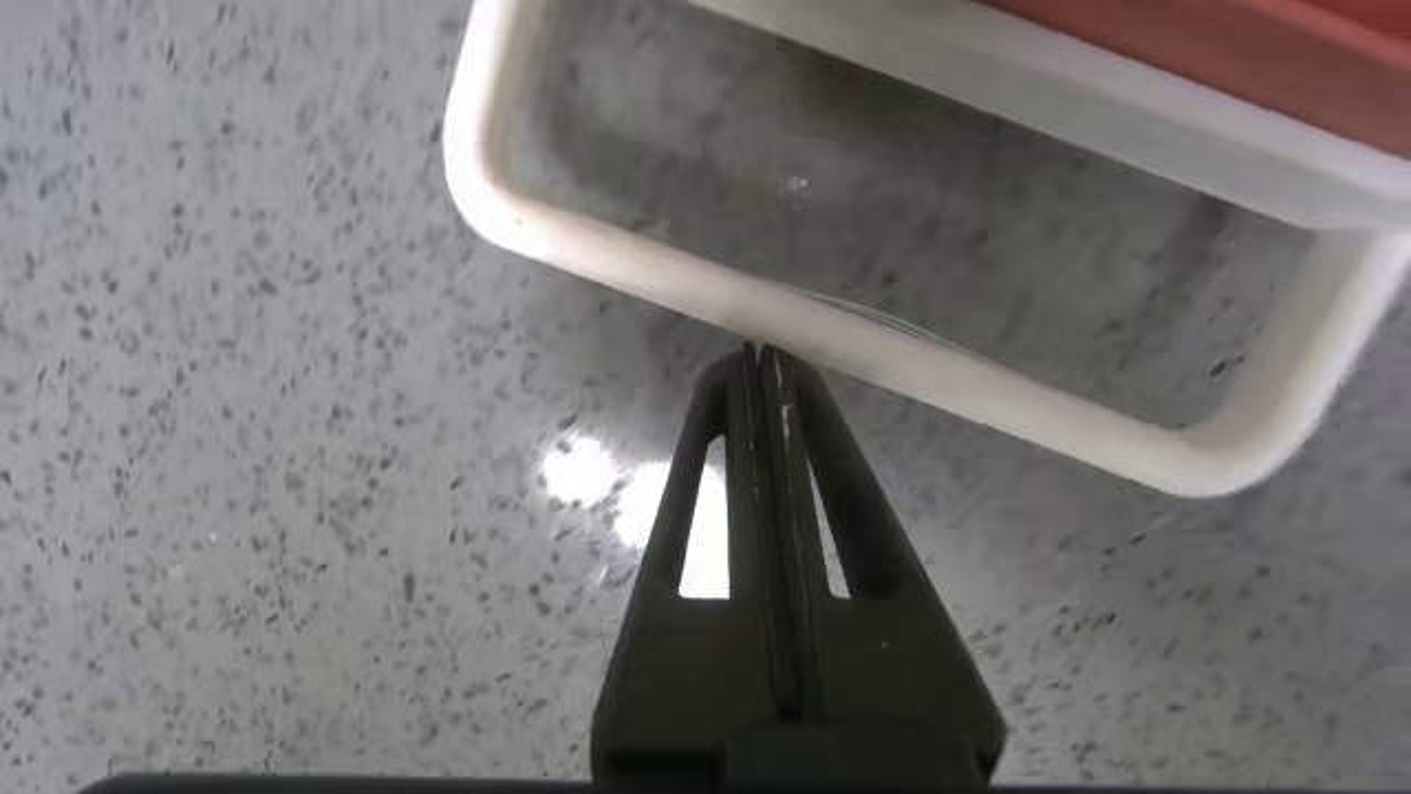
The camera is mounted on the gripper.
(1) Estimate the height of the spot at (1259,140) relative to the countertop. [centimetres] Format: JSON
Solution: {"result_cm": 2.0}
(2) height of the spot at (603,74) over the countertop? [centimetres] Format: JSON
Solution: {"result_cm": 0.0}
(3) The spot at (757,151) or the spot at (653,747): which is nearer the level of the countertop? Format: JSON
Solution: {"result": "spot at (757,151)"}
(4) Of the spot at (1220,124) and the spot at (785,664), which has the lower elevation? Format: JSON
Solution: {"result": "spot at (1220,124)"}
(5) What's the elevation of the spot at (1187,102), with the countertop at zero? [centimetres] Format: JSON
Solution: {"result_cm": 2.0}
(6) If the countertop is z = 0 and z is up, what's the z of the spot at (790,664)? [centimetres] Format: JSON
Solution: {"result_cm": 9.6}
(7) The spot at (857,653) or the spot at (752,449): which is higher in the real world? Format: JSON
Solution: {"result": "spot at (857,653)"}
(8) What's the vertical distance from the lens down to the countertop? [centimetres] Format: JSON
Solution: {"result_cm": 16.1}
